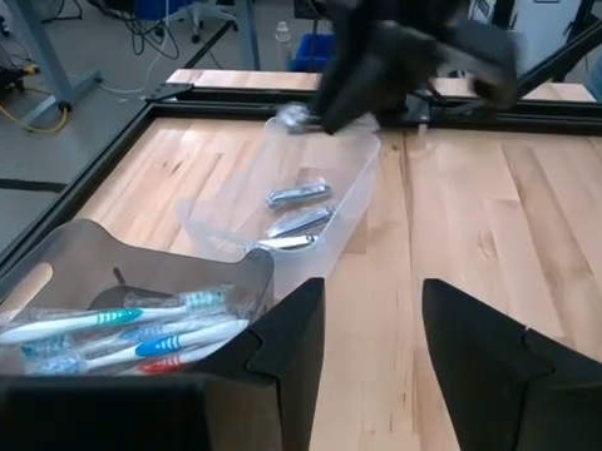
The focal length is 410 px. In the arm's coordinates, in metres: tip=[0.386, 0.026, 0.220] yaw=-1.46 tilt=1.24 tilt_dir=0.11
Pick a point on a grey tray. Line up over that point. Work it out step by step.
Grey tray: pixel (73, 244)
Going straight down, the gripper lands: below the picture
Offset right in the picture ≈ -0.235 m
Offset up in the picture ≈ 0.180 m
Picture right, in the arm's axes = (cos(yaw), sin(yaw)) = (cos(-1.46), sin(-1.46)) = (0.111, -0.994)
Picture up, in the arm's axes = (-sin(yaw), cos(yaw)) = (0.994, 0.111)
Move = offset right × picture right + offset up × picture up = -0.235 × (0.111, -0.994) + 0.180 × (0.994, 0.111) = (0.153, 0.254) m
New position = tip + move = (0.386, 0.026) + (0.153, 0.254) = (0.539, 0.280) m
Length of the move = √(0.153² + 0.254²) = 0.297 m
Lined up to begin with (within 0.02 m)? 0.297 ≥ 0.02, so no
